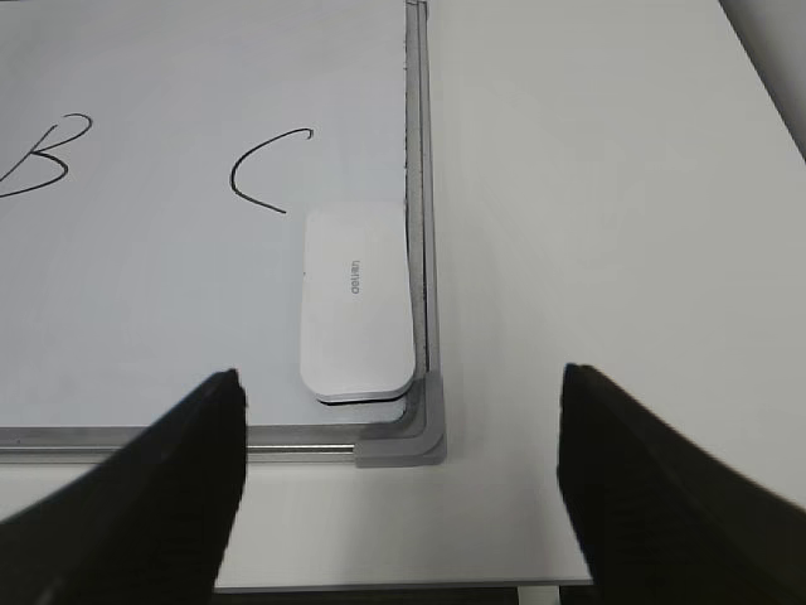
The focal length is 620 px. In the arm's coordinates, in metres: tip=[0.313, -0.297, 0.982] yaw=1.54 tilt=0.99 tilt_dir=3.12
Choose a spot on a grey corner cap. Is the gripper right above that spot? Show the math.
Grey corner cap: at (421, 446)
Spot straight below the gripper: (395, 566)
Offset right in the image: about 0.014 m
Offset up in the image: about 0.054 m
Image right, in the arm's axes = (cos(yaw), sin(yaw)) = (cos(1.54), sin(1.54)) = (0.031, 1.000)
Image up, in the arm's axes = (-sin(yaw), cos(yaw)) = (-1.000, 0.031)
Move = offset right * image right + offset up * image up = 0.014 * (0.031, 1.000) + 0.054 * (-1.000, 0.031) = (-0.054, 0.016) m
Target = tip + move = (0.313, -0.297) + (-0.054, 0.016) = (0.259, -0.281) m
Distance to move = sqrt((-0.054)^2 + 0.016^2) = 0.056 m
Lined up (within 0.02 m)? 0.056 >= 0.02, so no
